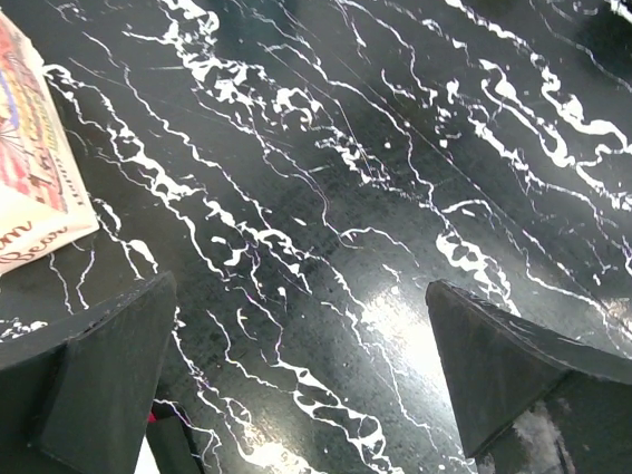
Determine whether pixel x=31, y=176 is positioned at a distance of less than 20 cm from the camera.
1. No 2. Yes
1
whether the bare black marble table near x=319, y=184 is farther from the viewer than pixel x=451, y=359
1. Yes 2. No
1
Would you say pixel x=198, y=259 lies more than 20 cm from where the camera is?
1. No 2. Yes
2
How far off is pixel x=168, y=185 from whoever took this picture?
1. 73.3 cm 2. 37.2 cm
2
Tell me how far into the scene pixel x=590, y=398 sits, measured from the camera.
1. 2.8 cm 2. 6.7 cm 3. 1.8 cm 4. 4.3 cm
2
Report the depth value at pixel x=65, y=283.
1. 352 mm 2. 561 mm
1
